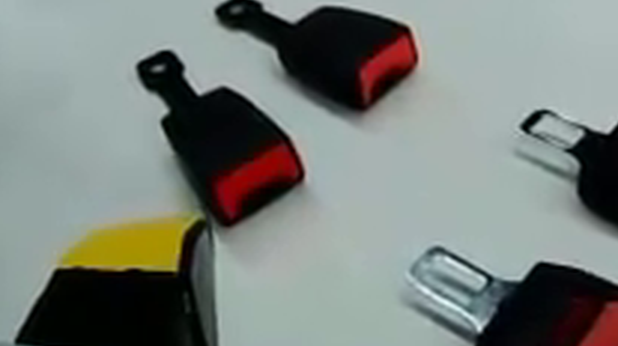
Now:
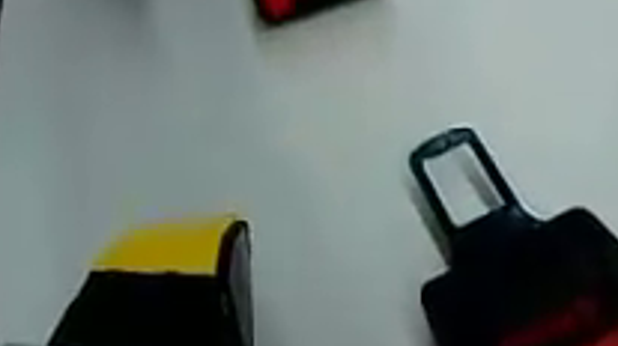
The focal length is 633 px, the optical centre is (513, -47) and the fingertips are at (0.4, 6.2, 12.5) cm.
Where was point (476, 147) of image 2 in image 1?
[449, 255]
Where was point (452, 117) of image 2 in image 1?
[422, 245]
